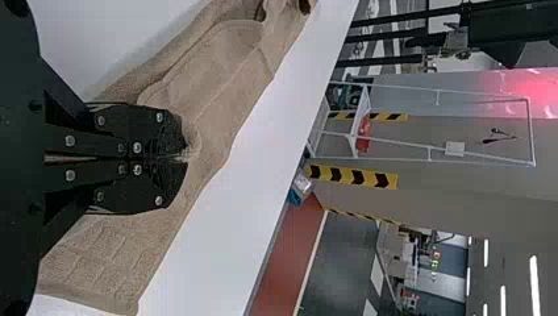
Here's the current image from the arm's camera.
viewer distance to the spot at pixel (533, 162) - 66.3 inches
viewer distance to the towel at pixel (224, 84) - 16.2 inches
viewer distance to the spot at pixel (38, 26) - 9.5 inches
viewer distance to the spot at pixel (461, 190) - 77.3 inches
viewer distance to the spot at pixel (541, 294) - 182.5 inches
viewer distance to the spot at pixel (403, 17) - 82.6 inches
